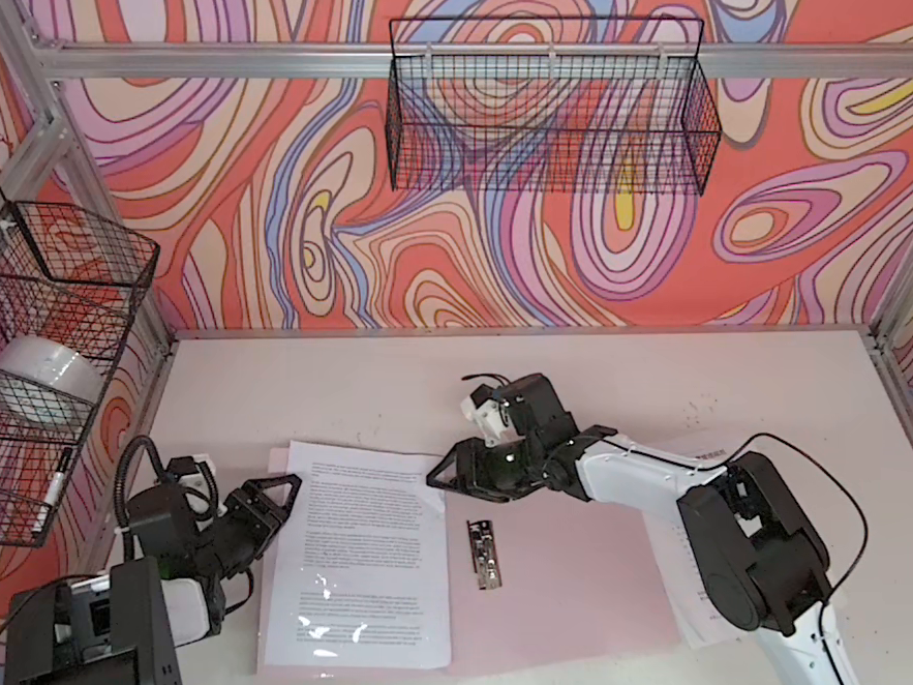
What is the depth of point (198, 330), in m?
1.26
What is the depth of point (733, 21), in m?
0.92
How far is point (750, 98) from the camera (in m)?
1.00
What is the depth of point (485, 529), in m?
1.00
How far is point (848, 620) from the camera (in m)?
0.93
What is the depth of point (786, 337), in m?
1.28
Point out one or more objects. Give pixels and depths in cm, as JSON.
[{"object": "white tape roll", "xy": [48, 380], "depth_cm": 74.4}]
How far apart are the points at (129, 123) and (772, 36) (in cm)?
83.0
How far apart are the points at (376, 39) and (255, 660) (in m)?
0.74
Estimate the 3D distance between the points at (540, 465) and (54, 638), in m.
0.51
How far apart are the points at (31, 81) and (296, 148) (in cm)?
31.5
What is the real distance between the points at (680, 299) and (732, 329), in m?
0.12
